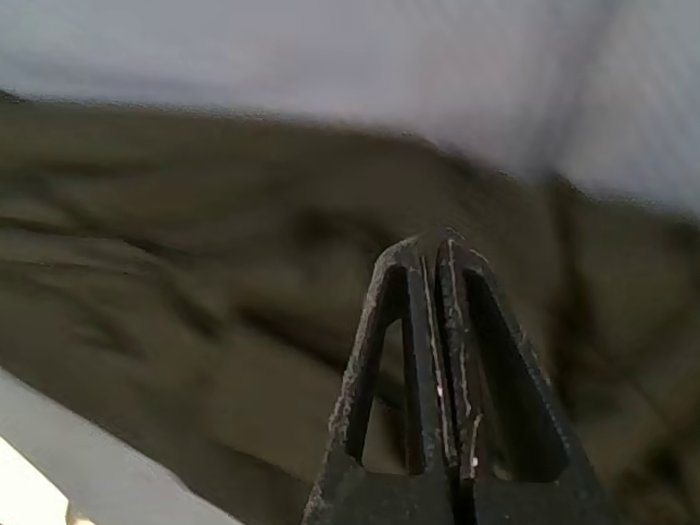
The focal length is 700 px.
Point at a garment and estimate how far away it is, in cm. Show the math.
Pixel: (132, 246)
Endpoints: (241, 518), (306, 126)
Apparent size = sqrt((306 - 241)^2 + (518 - 126)^2) = 397 px
True size ≈ 20.4 cm
Distance from the camera = focal length * true size / apparent size = 700 * 20.4 / 397 = 36.0 cm
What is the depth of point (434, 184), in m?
0.287
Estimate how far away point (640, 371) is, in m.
0.248
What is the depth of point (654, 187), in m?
0.271
